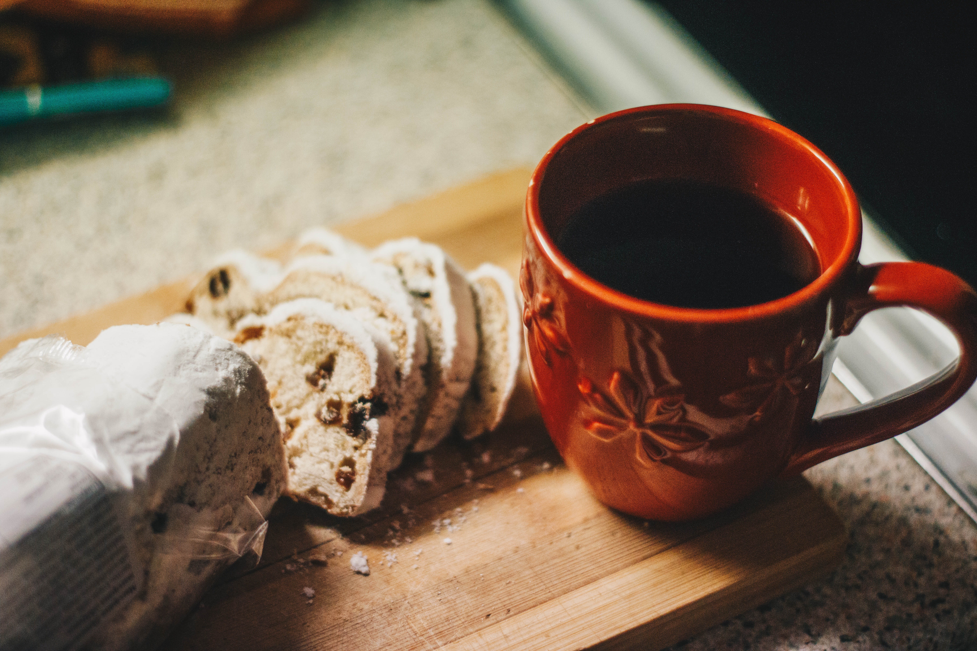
deeper object, the mug rim at (695, 311) vs the sliced stollen loaf at (328, 400): The sliced stollen loaf
length estimate for the black coffee in mug at (690, 246): 7.4 centimeters
